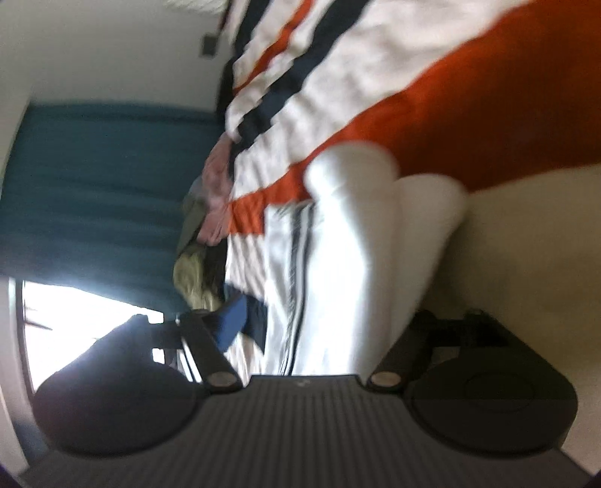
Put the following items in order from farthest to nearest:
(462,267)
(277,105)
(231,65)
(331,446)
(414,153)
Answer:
(231,65) → (277,105) → (414,153) → (462,267) → (331,446)

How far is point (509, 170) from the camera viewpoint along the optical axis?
0.090 meters

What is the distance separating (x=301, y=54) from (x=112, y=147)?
1.870 m

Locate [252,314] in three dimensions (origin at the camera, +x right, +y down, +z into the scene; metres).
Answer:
(-0.101, 0.140, 0.481)

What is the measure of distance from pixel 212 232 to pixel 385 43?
4.353 feet

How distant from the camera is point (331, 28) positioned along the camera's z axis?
0.248 meters

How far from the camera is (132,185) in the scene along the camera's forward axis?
1.608 meters

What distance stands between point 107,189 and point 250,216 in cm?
164.1

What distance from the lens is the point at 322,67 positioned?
0.269 metres

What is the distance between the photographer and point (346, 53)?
8.65 inches

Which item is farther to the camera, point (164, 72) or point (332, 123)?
point (164, 72)

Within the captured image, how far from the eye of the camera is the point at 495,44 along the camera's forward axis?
8.2cm

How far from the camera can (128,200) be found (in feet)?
5.221

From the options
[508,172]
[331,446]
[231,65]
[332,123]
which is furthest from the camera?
[231,65]

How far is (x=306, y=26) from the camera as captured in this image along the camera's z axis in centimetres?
33.7

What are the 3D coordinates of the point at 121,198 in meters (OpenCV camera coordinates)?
(-1.261, -0.249, 1.573)

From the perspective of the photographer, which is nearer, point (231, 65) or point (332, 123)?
point (332, 123)

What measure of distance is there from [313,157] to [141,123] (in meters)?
1.958

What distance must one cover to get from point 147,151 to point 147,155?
3.1 cm

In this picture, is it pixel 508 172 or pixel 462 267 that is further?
pixel 462 267

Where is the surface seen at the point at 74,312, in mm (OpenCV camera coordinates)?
(-1788, 589, 1519)

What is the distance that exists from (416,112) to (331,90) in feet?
0.441

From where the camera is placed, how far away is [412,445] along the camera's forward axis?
0.037 m
